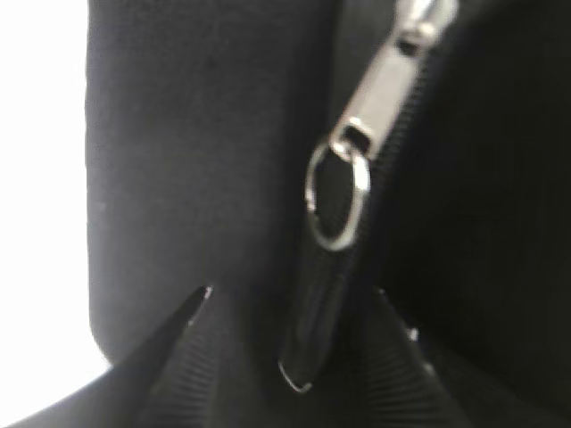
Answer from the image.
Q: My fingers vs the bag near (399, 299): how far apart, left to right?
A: right 2.6 centimetres
